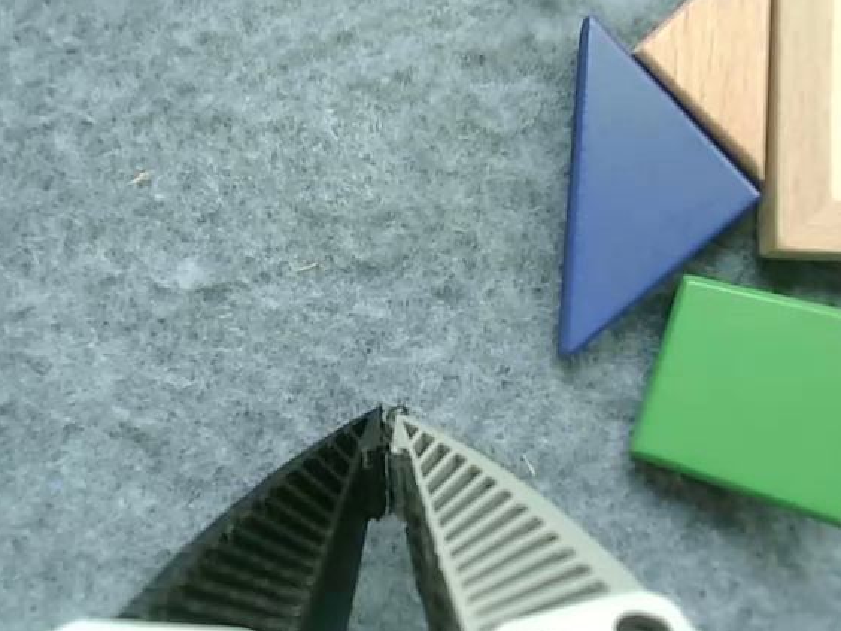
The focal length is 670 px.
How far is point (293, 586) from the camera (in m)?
0.09
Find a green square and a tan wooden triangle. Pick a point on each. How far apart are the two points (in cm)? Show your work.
Green square: at (765, 396), depth ≈ 11.5 cm
Tan wooden triangle: at (719, 60), depth ≈ 12.4 cm
Offset across the image ≈ 6.1 cm
Depth offset = 12.4 − 11.5 = 0.9 cm
Straight-line distance = √(offset across the image² + depth offset²) = √(6.1² + 0.9²) = 6.2 cm
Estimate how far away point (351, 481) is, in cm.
10.7
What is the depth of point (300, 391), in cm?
13.6
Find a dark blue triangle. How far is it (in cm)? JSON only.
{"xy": [637, 197], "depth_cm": 12.4}
